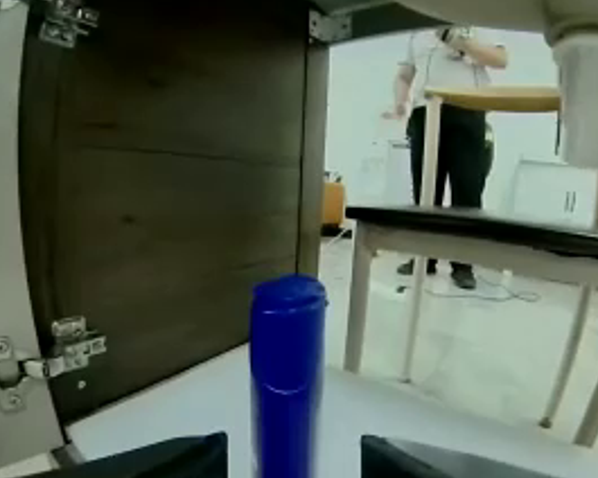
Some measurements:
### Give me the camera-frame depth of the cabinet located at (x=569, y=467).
approx. 211 mm

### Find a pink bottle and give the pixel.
not found

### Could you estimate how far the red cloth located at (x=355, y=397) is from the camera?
not in the image

